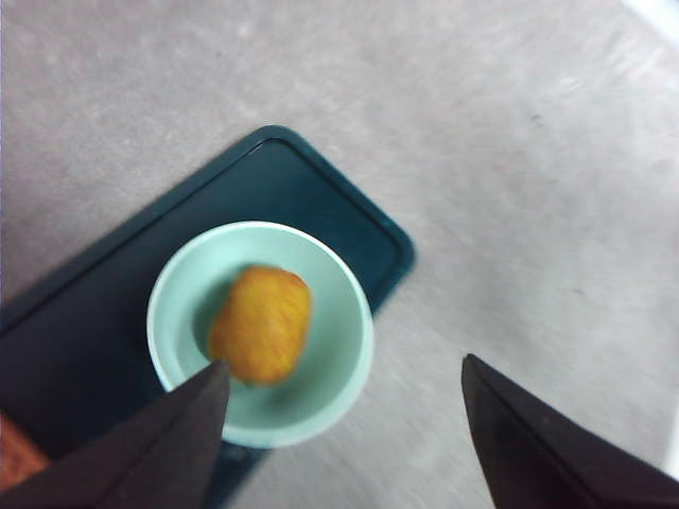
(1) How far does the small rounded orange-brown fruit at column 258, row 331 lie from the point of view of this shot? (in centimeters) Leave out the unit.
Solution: 27.5
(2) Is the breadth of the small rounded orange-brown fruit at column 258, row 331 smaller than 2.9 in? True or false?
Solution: true
